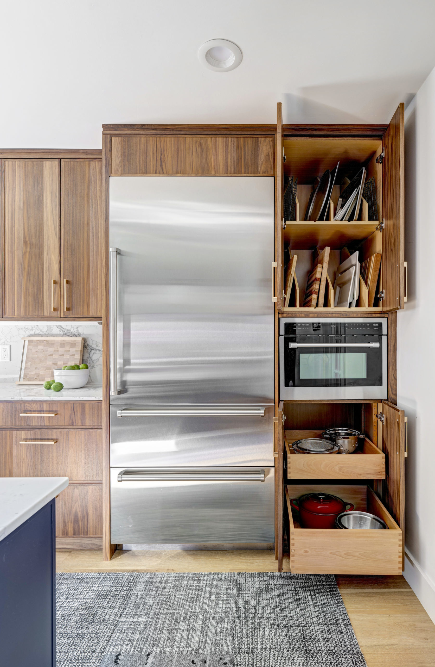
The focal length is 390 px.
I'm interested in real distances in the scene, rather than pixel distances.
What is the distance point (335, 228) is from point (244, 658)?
1.94 meters

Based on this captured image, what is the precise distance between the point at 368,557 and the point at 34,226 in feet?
8.09

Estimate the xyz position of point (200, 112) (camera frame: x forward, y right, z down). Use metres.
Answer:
(1.94, -0.09, -1.10)

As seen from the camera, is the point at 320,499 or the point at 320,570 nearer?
the point at 320,570

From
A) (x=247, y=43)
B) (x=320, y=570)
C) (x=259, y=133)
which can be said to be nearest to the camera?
(x=247, y=43)

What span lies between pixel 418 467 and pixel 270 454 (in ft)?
2.31

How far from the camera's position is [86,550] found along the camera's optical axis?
85.0 inches

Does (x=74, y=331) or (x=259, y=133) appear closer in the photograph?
(x=259, y=133)

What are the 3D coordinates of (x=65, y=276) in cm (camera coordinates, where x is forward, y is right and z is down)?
(231, -91, -34)

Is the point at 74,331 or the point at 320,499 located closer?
the point at 320,499

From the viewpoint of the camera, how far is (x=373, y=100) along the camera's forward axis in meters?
1.83

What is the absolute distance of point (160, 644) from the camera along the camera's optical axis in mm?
1519

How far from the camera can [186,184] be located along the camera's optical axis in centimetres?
203

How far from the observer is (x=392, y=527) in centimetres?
181

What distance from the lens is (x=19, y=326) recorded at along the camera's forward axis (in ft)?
8.89

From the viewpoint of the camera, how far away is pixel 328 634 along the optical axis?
1562 millimetres

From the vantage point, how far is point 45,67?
5.28 ft

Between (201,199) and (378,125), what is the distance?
1.02m

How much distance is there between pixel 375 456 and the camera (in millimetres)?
1986

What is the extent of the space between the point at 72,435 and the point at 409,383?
1.77m

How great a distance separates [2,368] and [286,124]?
2.40m

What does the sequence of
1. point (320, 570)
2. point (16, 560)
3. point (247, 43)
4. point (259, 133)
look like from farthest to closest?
1. point (259, 133)
2. point (320, 570)
3. point (247, 43)
4. point (16, 560)

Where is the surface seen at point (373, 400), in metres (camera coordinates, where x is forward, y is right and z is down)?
(2.09, 0.84, 0.36)
